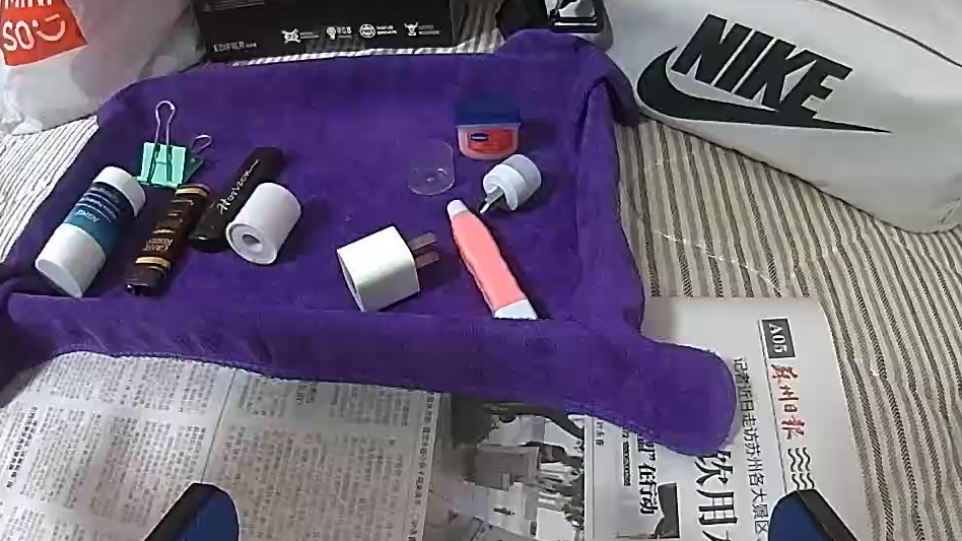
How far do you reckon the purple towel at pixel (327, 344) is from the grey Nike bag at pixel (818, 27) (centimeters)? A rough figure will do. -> About 28 cm, straight-line.
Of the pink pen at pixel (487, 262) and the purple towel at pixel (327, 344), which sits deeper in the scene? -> My answer is the pink pen.
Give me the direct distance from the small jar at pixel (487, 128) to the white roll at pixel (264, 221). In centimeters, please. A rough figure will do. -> 13 cm
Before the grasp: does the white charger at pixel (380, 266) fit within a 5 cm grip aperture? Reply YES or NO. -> YES
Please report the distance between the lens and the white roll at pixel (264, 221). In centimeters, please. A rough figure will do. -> Roughly 29 cm.
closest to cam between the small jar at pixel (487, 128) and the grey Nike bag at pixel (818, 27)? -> Going with the grey Nike bag.
